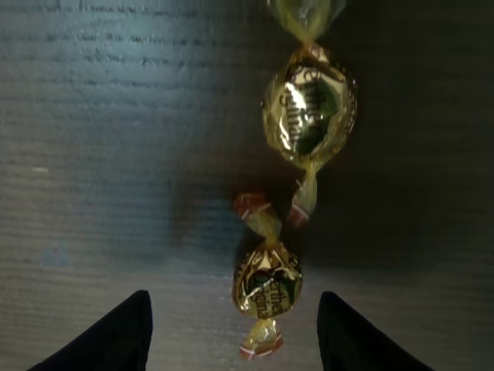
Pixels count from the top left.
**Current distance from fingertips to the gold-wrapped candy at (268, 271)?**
0.4 in

